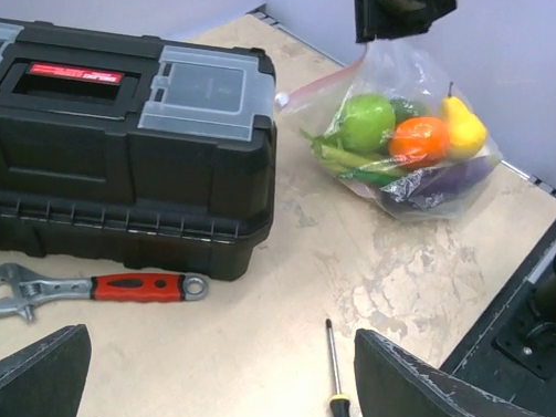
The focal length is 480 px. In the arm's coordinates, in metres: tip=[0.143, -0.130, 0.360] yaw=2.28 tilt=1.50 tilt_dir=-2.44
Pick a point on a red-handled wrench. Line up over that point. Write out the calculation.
Red-handled wrench: pixel (138, 285)
Going straight down, the gripper lands: below the image
Gap right in the image ≈ -0.085 m
Gap up in the image ≈ 0.244 m
Image right, in the arm's axes = (cos(yaw), sin(yaw)) = (cos(2.28), sin(2.28)) = (-0.651, 0.759)
Image up, in the arm's axes = (-sin(yaw), cos(yaw)) = (-0.759, -0.651)
Move = gap right × image right + gap up × image up = -0.085 × (-0.651, 0.759) + 0.244 × (-0.759, -0.651) = (-0.130, -0.223) m
New position = tip + move = (0.143, -0.130) + (-0.130, -0.223) = (0.013, -0.353) m
Length of the move = √((-0.130)² + (-0.223)²) = 0.258 m
Lined up to begin with (within 0.02 m)? 0.258 ≥ 0.02, so no
